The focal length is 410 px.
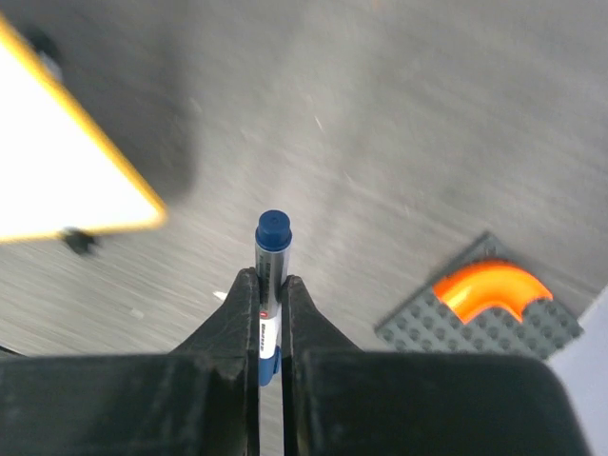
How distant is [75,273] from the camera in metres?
0.364

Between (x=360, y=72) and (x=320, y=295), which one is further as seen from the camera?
(x=320, y=295)

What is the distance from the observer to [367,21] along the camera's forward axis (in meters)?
0.306

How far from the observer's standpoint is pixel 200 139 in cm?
33.0

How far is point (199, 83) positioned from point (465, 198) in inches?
9.17

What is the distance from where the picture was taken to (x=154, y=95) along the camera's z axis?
320 mm

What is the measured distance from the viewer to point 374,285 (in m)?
0.366

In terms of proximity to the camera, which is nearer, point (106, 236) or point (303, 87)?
point (303, 87)

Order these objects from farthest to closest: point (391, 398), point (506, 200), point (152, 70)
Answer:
point (506, 200) > point (152, 70) > point (391, 398)

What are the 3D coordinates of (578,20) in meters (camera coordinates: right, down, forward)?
(0.197, -0.150, 0.307)

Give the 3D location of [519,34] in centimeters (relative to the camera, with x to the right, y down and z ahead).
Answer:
(15.7, -14.2, 30.9)

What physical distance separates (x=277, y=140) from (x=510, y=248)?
21.6cm

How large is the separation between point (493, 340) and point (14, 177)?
0.393 m

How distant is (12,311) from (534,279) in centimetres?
47.0

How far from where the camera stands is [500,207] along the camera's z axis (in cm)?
34.5

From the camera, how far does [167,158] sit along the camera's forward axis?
1.097 feet

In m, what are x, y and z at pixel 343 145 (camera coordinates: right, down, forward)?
(0.031, -0.066, 0.332)

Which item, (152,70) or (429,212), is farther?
(429,212)

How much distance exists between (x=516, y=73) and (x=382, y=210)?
14.2 centimetres

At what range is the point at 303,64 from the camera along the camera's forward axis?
314mm

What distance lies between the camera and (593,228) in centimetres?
35.0

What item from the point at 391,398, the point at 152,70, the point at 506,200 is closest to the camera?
the point at 391,398

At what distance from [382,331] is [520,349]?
4.92 inches
